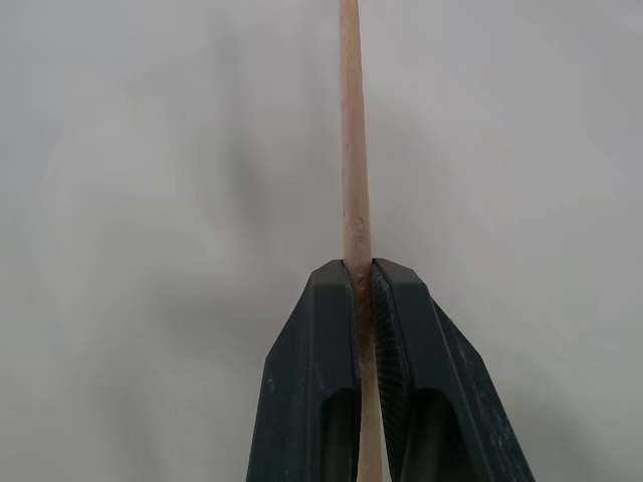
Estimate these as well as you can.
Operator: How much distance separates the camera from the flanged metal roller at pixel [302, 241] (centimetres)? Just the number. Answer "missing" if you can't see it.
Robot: missing
Operator: camera to the spot at pixel [211, 107] distance pls
Give it in centimetres. Just the number.
Robot: 16.2
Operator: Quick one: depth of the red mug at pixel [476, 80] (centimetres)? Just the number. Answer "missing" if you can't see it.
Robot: missing
Operator: Looking at this photo, what's the depth of the stick at pixel [351, 150] (centimetres)? Just the number. Answer "missing" if you can't see it.
Robot: 9.8
